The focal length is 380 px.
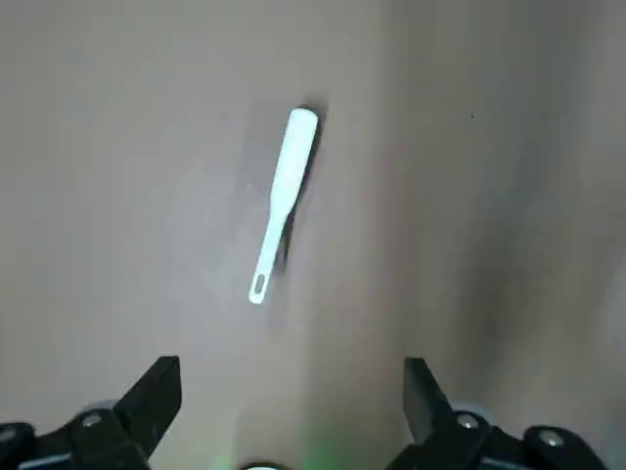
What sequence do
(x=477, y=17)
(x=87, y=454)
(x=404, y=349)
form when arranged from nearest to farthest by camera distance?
(x=87, y=454), (x=477, y=17), (x=404, y=349)

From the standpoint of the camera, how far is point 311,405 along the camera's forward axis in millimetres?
666

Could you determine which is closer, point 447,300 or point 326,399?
point 447,300

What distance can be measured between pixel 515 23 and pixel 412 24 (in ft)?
0.48

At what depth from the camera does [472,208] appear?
586mm

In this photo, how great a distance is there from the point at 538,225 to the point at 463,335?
21.3 cm

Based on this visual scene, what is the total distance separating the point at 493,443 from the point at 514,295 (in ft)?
1.96

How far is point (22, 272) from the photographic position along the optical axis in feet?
2.03

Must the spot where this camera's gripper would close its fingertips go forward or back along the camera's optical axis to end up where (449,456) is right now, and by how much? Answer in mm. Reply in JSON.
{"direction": "back", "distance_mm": 80}

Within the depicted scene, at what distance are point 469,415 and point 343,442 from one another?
66.7 centimetres

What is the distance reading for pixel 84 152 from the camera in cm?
57.5

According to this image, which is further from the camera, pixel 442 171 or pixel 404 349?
pixel 404 349

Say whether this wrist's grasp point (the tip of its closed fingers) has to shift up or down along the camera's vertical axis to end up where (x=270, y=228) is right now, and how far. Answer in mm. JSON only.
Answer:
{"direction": "up", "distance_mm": 68}

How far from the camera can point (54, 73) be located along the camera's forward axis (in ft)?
1.81

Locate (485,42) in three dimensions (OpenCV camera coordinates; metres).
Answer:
(0.243, -0.281, 0.534)

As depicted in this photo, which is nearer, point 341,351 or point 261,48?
point 261,48

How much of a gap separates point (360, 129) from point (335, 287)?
0.816 feet

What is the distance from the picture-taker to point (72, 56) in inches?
21.46

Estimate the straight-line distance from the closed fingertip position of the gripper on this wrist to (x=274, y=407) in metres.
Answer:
0.57

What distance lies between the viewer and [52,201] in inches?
23.32

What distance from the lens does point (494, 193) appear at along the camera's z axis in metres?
0.58

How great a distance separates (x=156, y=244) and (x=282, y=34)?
0.37 m

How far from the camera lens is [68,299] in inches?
24.74

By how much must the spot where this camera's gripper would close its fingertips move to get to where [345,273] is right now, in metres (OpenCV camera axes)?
(0.058, 0.003, 0.456)

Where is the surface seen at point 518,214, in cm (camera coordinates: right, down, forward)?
(31.7, -4.0, 58.7)

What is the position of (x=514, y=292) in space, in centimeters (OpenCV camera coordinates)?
(32.5, 8.4, 61.4)

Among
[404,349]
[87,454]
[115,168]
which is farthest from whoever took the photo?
[404,349]
